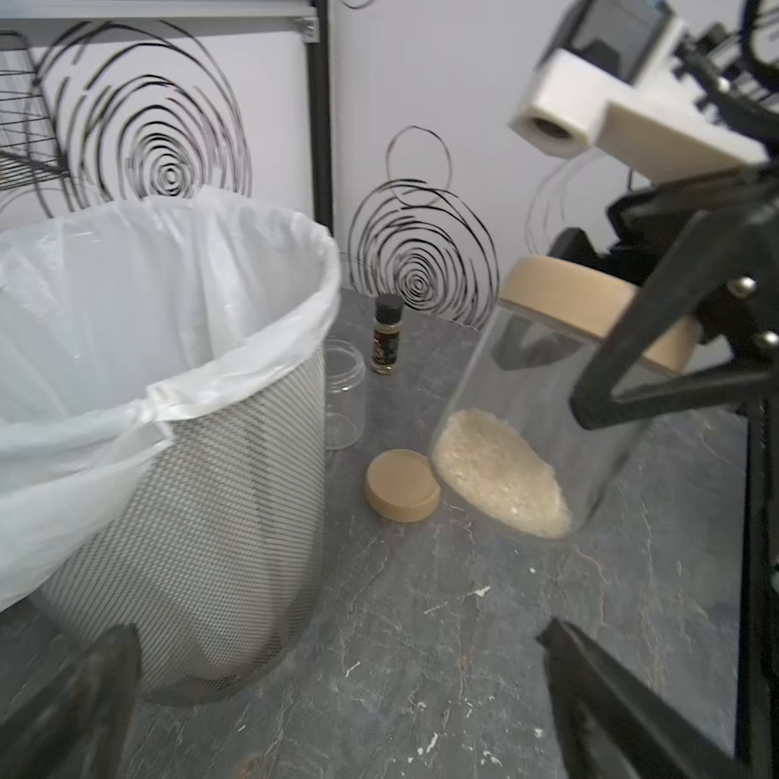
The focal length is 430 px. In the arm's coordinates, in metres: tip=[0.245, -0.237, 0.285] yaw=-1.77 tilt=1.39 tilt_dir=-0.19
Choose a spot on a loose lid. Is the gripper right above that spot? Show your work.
Loose lid: pixel (401, 485)
Where the gripper would land: below the image
Gap right in the image ≈ 0.057 m
Gap up in the image ≈ 0.272 m
Image right, in the arm's axes = (cos(yaw), sin(yaw)) = (cos(-1.77), sin(-1.77)) = (-0.198, -0.980)
Image up, in the arm's axes = (-sin(yaw), cos(yaw)) = (0.980, -0.198)
Move = gap right × image right + gap up × image up = 0.057 × (-0.198, -0.980) + 0.272 × (0.980, -0.198) = (0.255, -0.110) m
New position = tip + move = (0.245, -0.237) + (0.255, -0.110) = (0.500, -0.347) m
Length of the move = √(0.255² + (-0.110)²) = 0.278 m
Lined up (within 0.02 m)? 0.278 ≥ 0.02, so no
